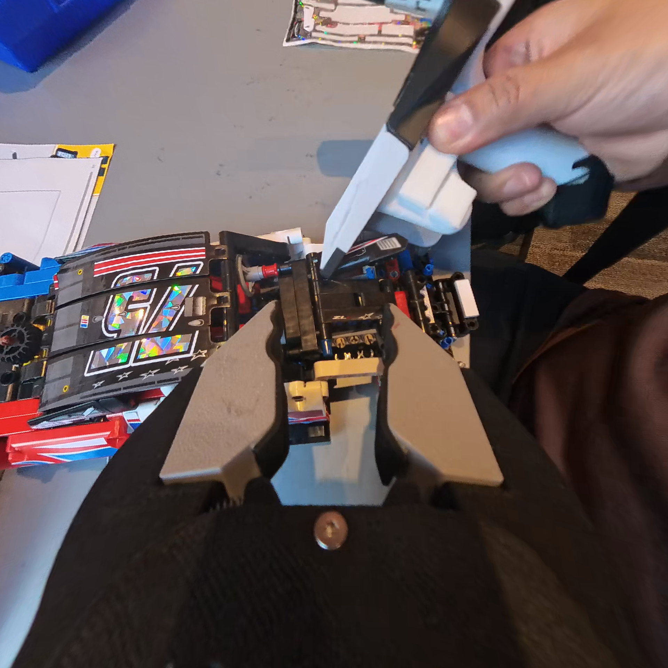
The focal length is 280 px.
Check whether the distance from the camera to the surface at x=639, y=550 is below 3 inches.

No.

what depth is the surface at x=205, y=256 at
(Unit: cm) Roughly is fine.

13 centimetres.

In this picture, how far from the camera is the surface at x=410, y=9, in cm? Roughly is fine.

16 centimetres.

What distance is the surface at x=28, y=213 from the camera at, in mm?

230 millimetres.

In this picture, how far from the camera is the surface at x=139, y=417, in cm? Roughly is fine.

13 centimetres.

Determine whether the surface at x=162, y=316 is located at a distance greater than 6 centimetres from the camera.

Yes.

